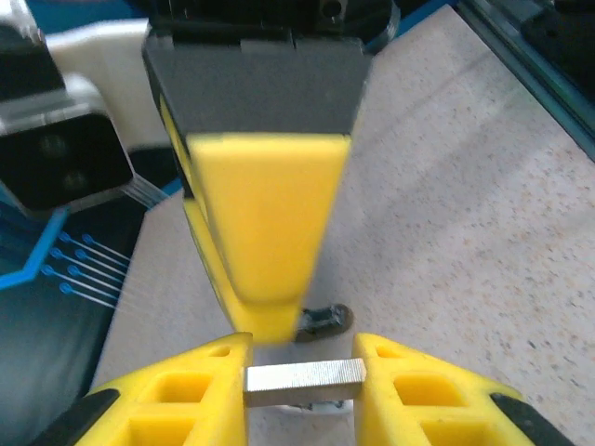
Query: Give the depth of the speckled tabletop at pixel (x=464, y=233) relative to the camera. No need to be exact. Tell me briefly.
Result: That's 316mm.
Query: How much deeper does point (x=505, y=138) sit in the image than point (x=83, y=72)? No need to be exact. Tell me briefly.
Result: 222mm more distance.
Query: What's the depth to point (x=578, y=26)? No need to be exact. Tell me briefly.
Result: It's roughly 318mm from the lens.
Query: How far into the scene is point (x=4, y=270), counting from the camera? No need to be exact. Tell me briefly.
Result: Depth: 569mm.
Query: Find the depth of point (x=191, y=304). No need to be exact. Tell me briefly.
Result: Looks like 520mm.
Query: How much more depth does point (x=40, y=88) have than point (x=240, y=104)? No need to be exact. Tell me briefly.
Result: 32mm behind.
Query: What is the distance between point (x=505, y=138) and the speckled tabletop at pixel (x=464, y=233), measured point to point? No need to be exact. Tell me briefly.
Result: Straight line: 105mm.
